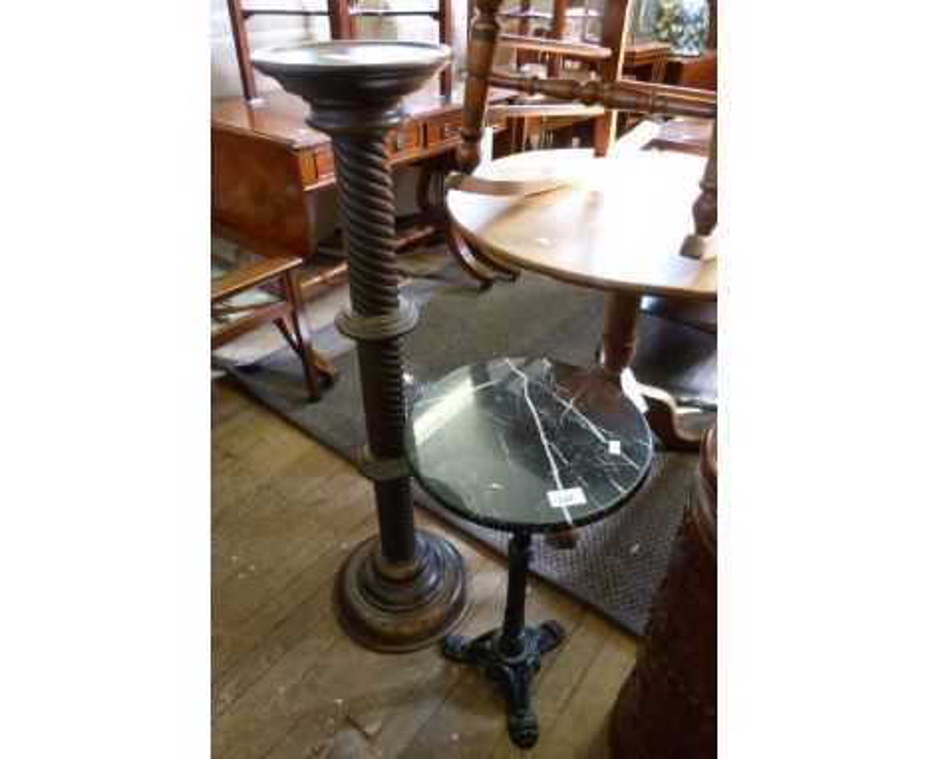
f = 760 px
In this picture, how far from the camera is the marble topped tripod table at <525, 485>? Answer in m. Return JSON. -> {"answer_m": 1.21}
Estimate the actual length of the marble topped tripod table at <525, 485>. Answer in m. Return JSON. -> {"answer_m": 0.65}
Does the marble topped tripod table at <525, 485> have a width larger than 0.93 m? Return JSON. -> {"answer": false}
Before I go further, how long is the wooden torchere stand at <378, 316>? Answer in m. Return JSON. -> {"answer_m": 1.07}
